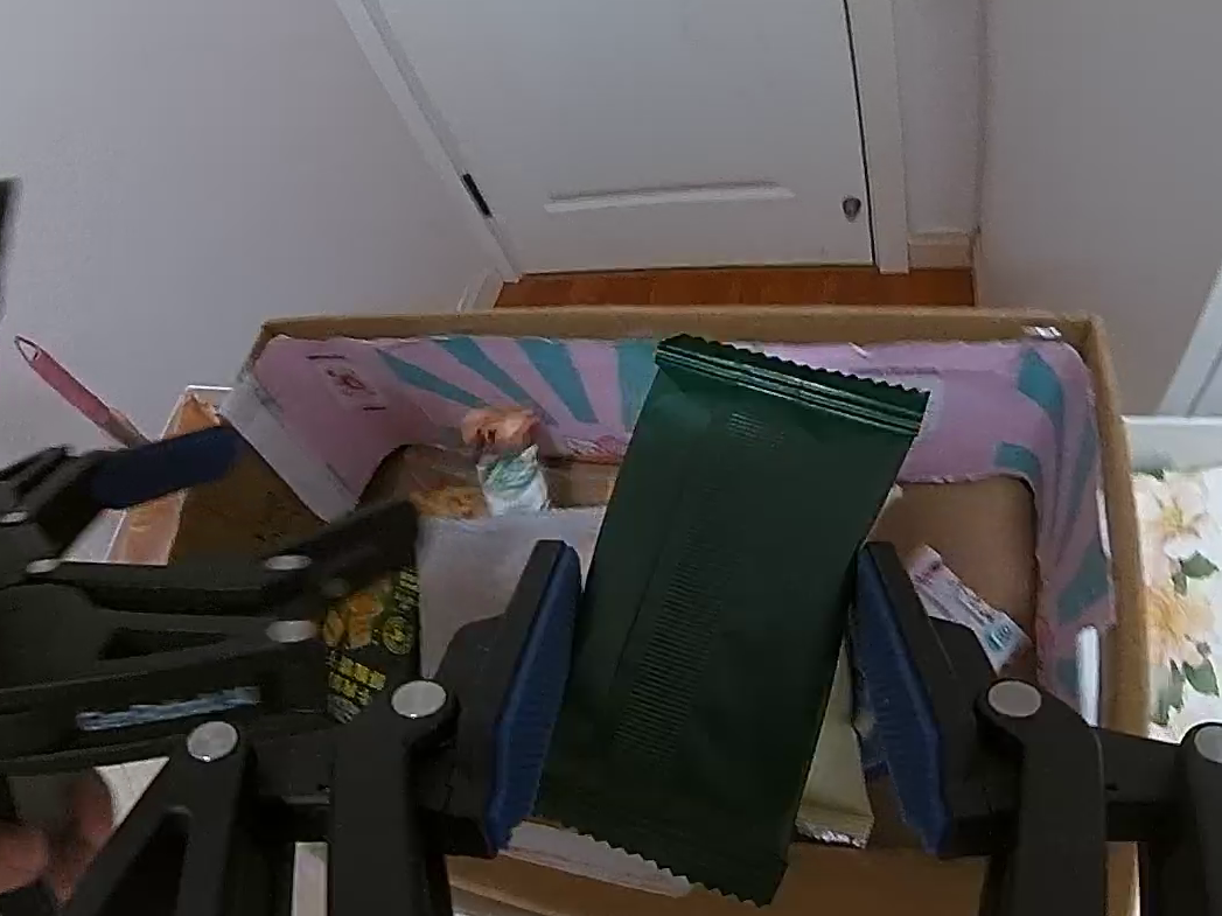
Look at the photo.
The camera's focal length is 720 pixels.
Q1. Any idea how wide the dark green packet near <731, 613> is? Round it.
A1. Somewhere near 4 cm.

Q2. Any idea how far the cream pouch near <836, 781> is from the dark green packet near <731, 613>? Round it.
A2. ~13 cm

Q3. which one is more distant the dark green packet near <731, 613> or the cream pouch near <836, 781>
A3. The cream pouch.

